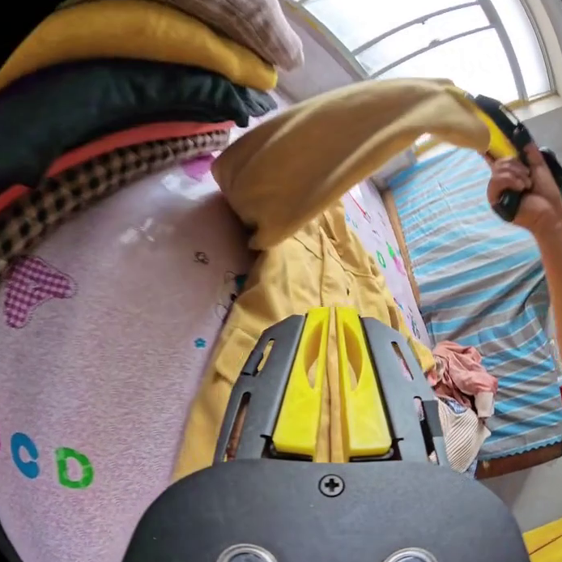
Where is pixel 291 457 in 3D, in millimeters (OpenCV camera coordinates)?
(1, 53, 55)

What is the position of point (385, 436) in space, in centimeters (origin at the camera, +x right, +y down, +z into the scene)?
(3.0, 4.7, 5.3)

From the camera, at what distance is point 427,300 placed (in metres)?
1.154

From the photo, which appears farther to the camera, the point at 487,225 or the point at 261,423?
the point at 487,225

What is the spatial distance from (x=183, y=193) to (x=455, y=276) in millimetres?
1351

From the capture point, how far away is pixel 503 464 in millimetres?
505

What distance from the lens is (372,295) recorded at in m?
0.630

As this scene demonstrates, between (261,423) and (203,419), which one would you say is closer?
(261,423)

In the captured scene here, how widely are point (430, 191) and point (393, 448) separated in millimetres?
1893

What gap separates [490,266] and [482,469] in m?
1.140

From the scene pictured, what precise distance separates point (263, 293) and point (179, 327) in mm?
127

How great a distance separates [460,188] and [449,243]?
49.3 centimetres

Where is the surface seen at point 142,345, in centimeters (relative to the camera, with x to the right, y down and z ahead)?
(-16.2, 6.7, 23.2)

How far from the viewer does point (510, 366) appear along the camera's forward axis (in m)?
0.699

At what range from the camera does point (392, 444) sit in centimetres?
5.1

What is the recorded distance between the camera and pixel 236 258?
39.3 centimetres

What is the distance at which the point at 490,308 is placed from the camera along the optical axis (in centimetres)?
88.8

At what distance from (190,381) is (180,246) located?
0.628 feet

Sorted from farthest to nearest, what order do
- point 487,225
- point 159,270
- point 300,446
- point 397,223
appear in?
point 397,223 → point 487,225 → point 159,270 → point 300,446

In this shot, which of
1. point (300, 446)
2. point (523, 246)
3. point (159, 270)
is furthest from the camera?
point (523, 246)

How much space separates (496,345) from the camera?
0.799 m

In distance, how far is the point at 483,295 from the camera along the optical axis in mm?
915
